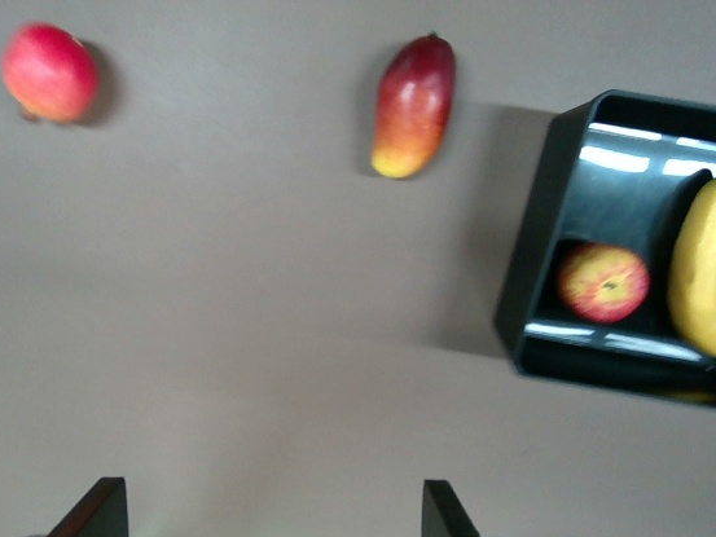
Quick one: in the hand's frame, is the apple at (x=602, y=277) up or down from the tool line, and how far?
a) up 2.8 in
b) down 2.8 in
a
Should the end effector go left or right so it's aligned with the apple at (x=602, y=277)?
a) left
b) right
b
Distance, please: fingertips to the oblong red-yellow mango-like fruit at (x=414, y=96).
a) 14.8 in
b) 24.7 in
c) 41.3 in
a
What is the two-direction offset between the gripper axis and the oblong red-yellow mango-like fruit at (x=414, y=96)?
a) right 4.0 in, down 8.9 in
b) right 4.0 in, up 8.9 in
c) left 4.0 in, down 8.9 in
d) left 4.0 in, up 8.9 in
b
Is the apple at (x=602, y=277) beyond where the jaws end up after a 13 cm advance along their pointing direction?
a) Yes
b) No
a
